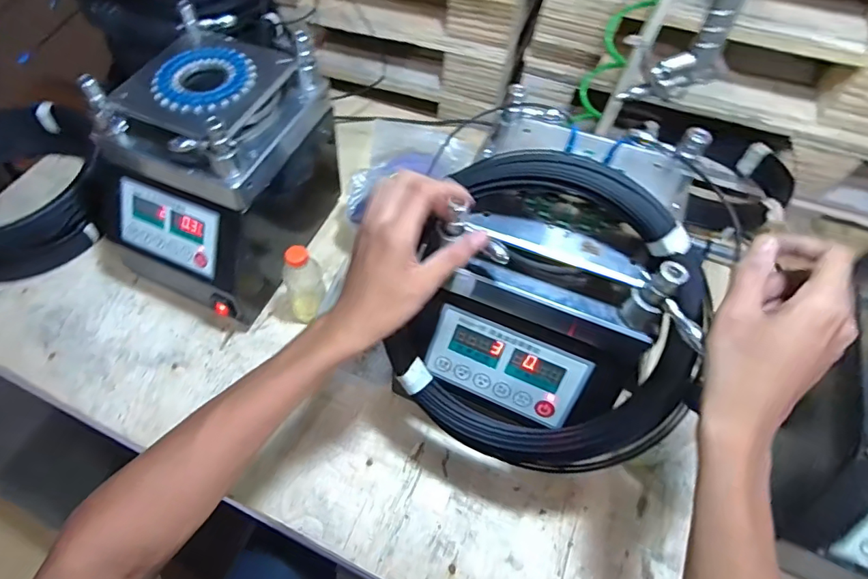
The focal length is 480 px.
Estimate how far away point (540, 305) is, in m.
0.424
